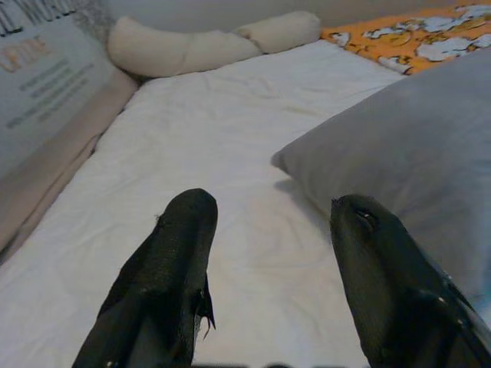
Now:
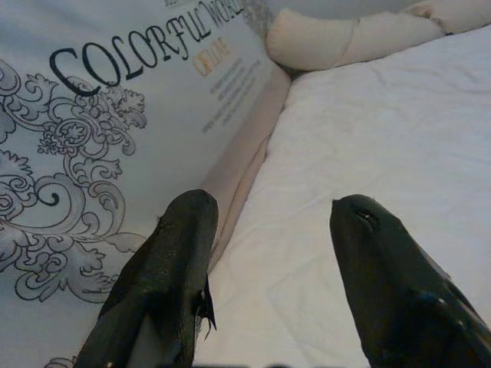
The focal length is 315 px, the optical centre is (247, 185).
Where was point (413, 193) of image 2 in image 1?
[201, 172]
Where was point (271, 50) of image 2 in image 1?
[112, 56]
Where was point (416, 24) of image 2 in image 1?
[240, 42]
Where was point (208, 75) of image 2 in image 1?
[16, 72]
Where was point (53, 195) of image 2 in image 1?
out of view
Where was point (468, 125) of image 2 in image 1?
[255, 121]
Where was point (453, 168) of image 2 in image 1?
[234, 152]
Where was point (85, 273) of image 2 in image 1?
out of view
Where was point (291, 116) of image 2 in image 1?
[127, 117]
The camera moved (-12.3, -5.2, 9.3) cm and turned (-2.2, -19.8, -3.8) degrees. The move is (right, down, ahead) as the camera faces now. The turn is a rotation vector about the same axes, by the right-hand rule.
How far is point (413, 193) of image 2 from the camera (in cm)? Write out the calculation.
Same point in image 1: (201, 172)
Lens distortion: small
Without the rotation = (201, 172) rotated by (2.2, 19.8, 3.8) degrees = (312, 160)
Parallax in x = 312 - 413 = -101 px
Pixels from centre = 312 - 247 = 65 px
Depth = (focal length * move right - pixels from centre * move ahead) / parallax = (315 * (-12.3) - 65 * 9.3) / (-101) = (-3874.5 - 604.5) / (-101) = -4479 / (-101) = 44.3 cm
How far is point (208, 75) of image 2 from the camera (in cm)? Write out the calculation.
Same point in image 1: (16, 72)
Lens distortion: small
Without the rotation = (16, 72) rotated by (2.2, 19.8, 3.8) degrees = (159, 67)
Parallax in x = 159 - 208 = -49 px
Pixels from centre = 159 - 247 = -88 px
Depth = (focal length * move right - pixels from centre * move ahead) / parallax = (315 * (-12.3) - (-88) * 9.3) / (-49) = (-3874.5 - (-818.4)) / (-49) = -3056.1 / (-49) = 62.4 cm
